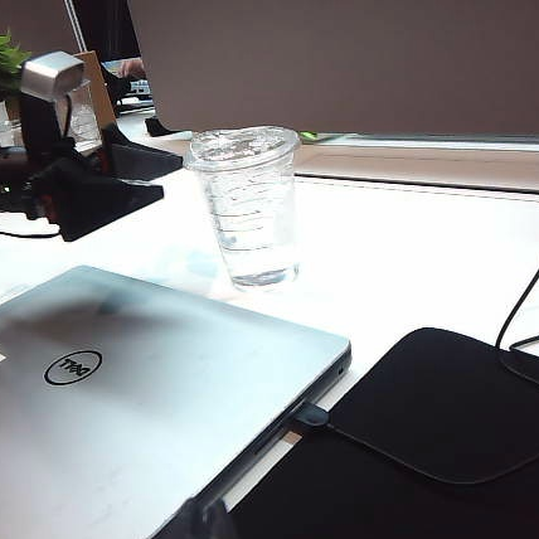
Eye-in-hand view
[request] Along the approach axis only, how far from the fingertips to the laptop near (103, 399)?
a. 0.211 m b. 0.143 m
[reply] a
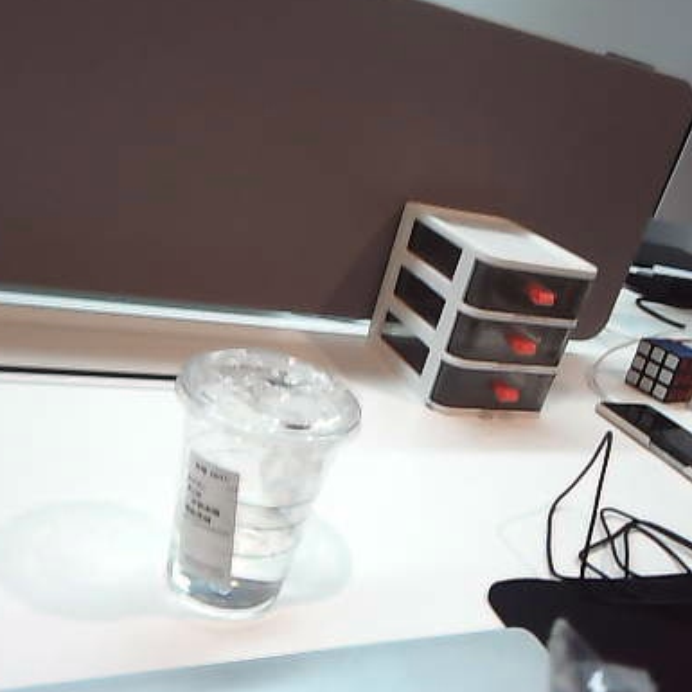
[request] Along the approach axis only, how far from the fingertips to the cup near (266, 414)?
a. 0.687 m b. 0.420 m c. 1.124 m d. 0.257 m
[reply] d
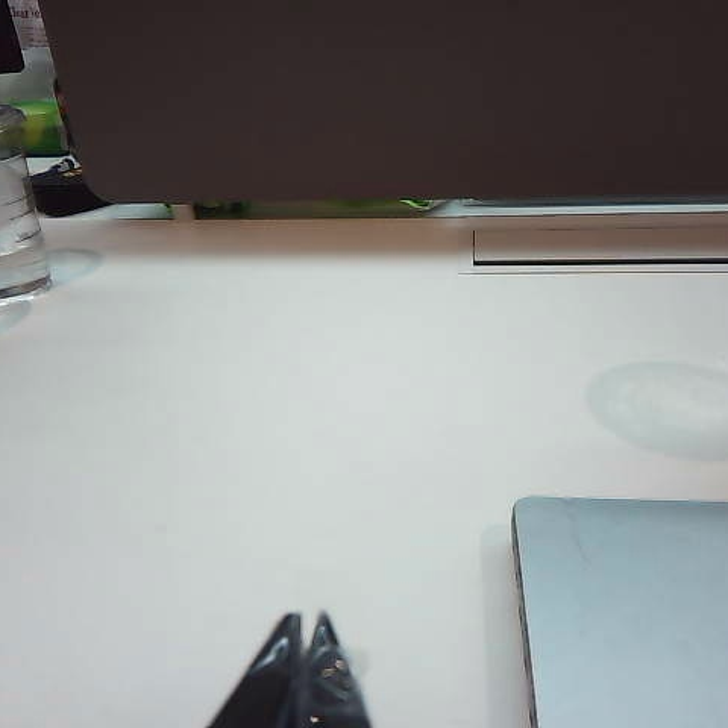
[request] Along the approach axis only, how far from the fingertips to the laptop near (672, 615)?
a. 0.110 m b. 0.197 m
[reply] a
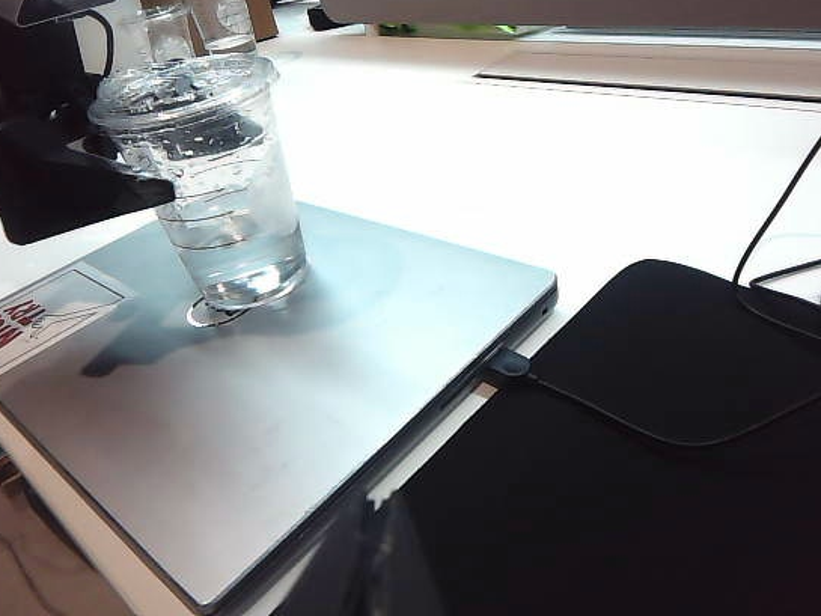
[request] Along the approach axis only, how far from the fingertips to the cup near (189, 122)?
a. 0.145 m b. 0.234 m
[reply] b
